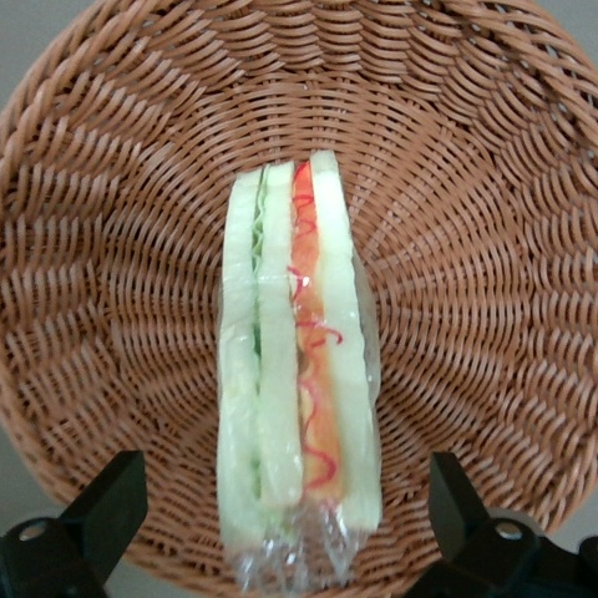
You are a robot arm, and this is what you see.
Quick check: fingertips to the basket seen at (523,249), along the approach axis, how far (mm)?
85 mm
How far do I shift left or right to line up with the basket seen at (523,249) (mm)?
109 mm right
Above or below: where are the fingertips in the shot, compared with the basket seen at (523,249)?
below
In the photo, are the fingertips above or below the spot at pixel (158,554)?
above
